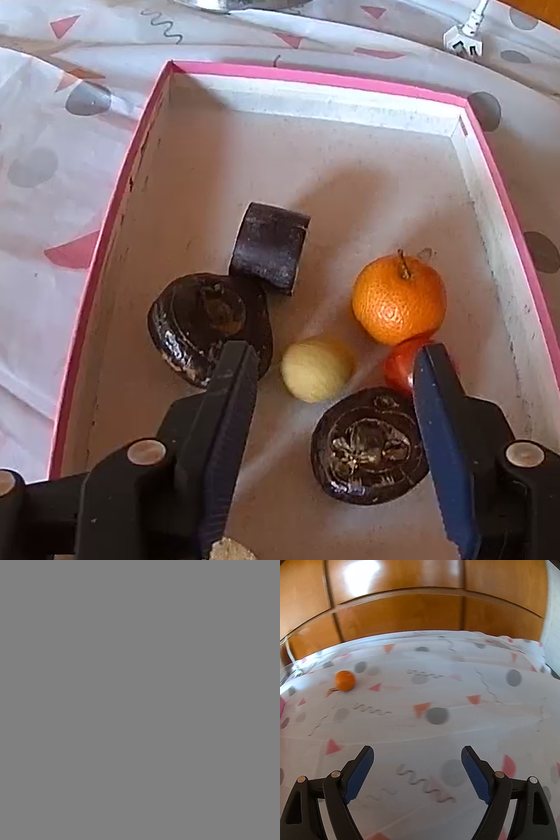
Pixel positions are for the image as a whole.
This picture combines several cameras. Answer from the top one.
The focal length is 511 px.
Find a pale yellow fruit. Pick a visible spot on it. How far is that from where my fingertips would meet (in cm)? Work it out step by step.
Where the fingertips would meet: pixel (331, 354), depth ≈ 13.1 cm
Pale yellow fruit: pixel (316, 370), depth ≈ 17.7 cm
Forward = object depth - fingertip depth = 17.7 - 13.1 = 4.6 cm
Right of the fingertips ≈ -0.6 cm
Down from the fingertips ≈ 1.9 cm
Total distance = √(forward² + right² + down²) = √(4.6² + (-0.6)² + 1.9²) = 5.0 cm
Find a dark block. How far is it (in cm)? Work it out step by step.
Position in the image: (271, 242)
Opposite edges: (260, 280), (280, 207)
Apparent size = √((280 - 260)² + (280 - 207)²) = 76 px
True size ≈ 2.9 cm
Depth = focal length · true size / apparent size = 511 · 2.9 / 76 = 19.5 cm
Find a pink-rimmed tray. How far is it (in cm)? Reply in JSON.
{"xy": [535, 298], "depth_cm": 21.1}
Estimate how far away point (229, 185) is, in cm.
25.4
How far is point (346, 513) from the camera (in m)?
0.16
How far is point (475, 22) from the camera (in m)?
0.37
